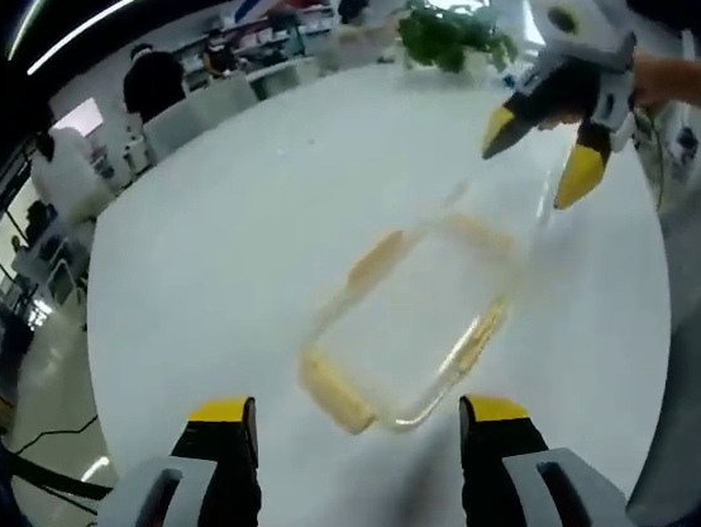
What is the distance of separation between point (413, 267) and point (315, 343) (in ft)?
0.34

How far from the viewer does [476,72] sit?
0.57 metres

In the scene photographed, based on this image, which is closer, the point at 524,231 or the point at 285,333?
the point at 285,333

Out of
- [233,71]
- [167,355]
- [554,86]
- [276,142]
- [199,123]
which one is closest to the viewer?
[554,86]

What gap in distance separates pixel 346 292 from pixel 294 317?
0.160 feet

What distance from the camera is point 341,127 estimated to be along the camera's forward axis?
478 mm

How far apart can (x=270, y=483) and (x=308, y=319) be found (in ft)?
0.44

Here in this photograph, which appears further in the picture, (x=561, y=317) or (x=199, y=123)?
(x=199, y=123)

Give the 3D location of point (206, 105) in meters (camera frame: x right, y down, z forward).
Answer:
(-0.522, -0.572, 0.751)

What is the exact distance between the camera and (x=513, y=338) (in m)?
0.17

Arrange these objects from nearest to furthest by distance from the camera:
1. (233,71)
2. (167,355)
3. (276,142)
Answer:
(167,355)
(276,142)
(233,71)

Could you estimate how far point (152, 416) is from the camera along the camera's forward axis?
0.17 metres

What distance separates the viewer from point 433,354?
177 mm

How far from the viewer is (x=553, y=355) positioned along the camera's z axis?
0.498ft

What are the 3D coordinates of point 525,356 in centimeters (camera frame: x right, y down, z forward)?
(12.8, 6.7, 15.8)

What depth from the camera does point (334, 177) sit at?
35.1cm

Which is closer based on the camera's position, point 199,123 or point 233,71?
point 199,123

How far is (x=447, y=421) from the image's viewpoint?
145 millimetres

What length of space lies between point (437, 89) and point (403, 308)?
2.237 feet

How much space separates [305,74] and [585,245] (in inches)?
124.60

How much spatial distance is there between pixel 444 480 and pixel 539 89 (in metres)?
0.30

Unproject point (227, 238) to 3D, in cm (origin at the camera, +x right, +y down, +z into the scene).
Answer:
(-15.4, -3.2, 31.2)

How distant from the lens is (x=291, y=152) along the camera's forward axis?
43.9cm
